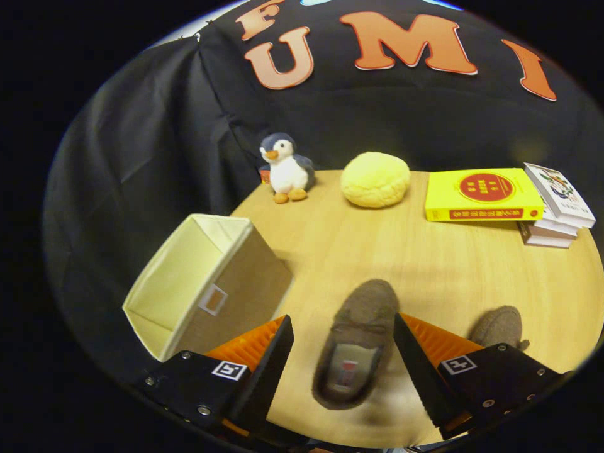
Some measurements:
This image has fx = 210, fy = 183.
Looking at the yellow book located at (484, 194) and the storage box located at (204, 287), the one further back is the yellow book.
The distance of the yellow book located at (484, 194) from the storage box located at (204, 287) is about 53 cm.
The toy penguin located at (286, 167) sits deeper in the scene than the wooden tabletop located at (435, 270), by 28 cm.
Weighing the surface at (297, 92) against the round yellow cushion located at (375, 179) for camera distance, the nearer is the round yellow cushion located at (375, 179).
The surface at (172, 258) sits 36 cm from the camera.
The z-distance from the camera to the surface at (394, 257) is 36 cm.
Between the surface at (458, 247) and the surface at (248, 376), the one that comes first in depth is the surface at (248, 376).
The estimated depth of the surface at (307, 206) from the camera is 59 cm.
